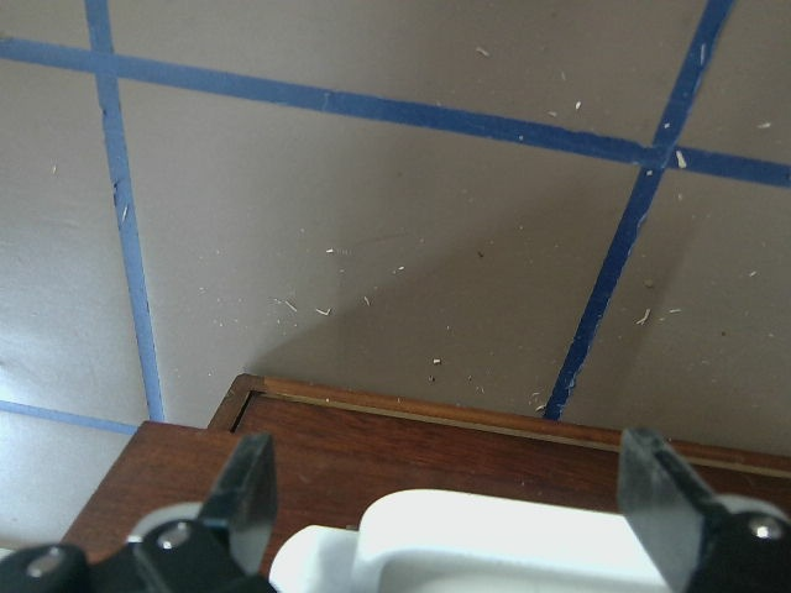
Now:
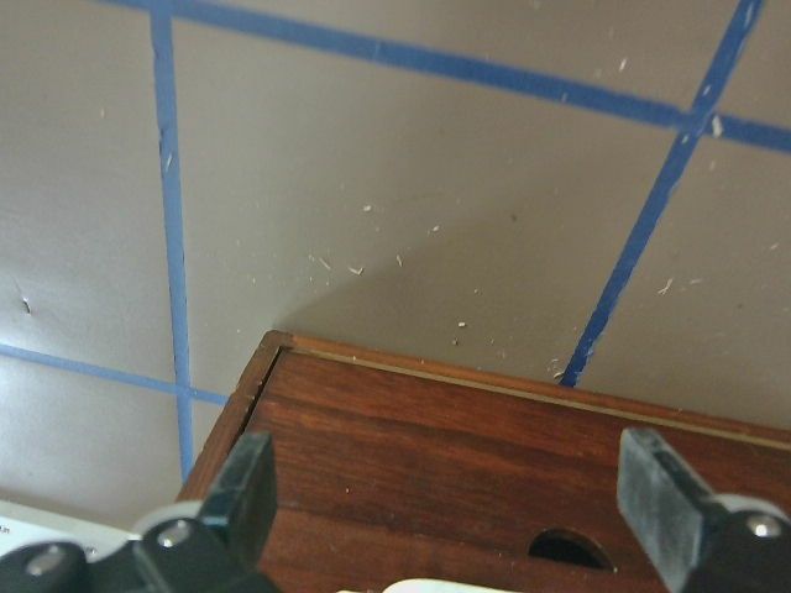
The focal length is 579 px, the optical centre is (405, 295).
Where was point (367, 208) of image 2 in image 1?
[330, 250]
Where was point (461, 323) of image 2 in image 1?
[436, 360]
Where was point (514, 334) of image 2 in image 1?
[490, 370]
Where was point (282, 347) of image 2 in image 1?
[252, 392]
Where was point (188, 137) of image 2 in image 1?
[142, 187]
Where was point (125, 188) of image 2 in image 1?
[83, 239]
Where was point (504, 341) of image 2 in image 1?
[481, 377]
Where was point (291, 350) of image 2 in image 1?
[261, 394]
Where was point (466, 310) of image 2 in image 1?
[440, 347]
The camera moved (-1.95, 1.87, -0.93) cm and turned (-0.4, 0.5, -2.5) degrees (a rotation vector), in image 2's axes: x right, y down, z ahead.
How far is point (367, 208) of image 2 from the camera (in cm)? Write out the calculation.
Match in image 1: (330, 250)
Lens distortion: small
Without the rotation = (330, 250) rotated by (0.4, -0.5, 2.5) degrees = (327, 243)
Parallax in x = 327 - 367 = -40 px
Pixels from centre = 327 - 405 = -78 px
Depth = (focal length * move right - pixels from centre * move ahead) / parallax = (579 * (-1.95) - (-78) * (-0.93)) / (-40) = (-1129.05 - 72.54) / (-40) = -1201.59 / (-40) = 30.0 cm
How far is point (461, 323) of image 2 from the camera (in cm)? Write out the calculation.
Match in image 1: (436, 360)
Lens distortion: small
Without the rotation = (436, 360) rotated by (0.4, -0.5, 2.5) degrees = (428, 357)
Parallax in y = 357 - 323 = 34 px
Pixels from centre = 357 - 295 = 62 px
Depth = (focal length * move down - pixels from centre * move ahead) / parallax = (579 * 1.87 - 62 * (-0.93)) / 34 = (1082.73 - (-57.66)) / 34 = 1140.39 / 34 = 33.5 cm
